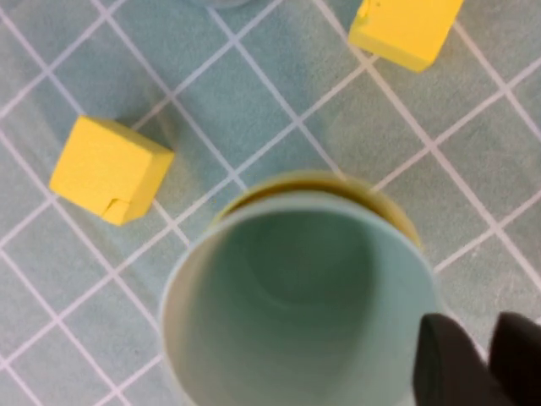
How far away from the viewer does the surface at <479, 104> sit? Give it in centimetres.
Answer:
I'd estimate 23.8 centimetres.
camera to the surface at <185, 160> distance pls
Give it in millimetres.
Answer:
About 253 millimetres from the camera.
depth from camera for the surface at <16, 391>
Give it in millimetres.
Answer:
Somewhere near 277 millimetres.
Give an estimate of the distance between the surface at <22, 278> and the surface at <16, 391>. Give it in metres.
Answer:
Estimated: 0.063 metres.
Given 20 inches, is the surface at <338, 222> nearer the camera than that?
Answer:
Yes.
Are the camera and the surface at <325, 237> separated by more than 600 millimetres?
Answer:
No.
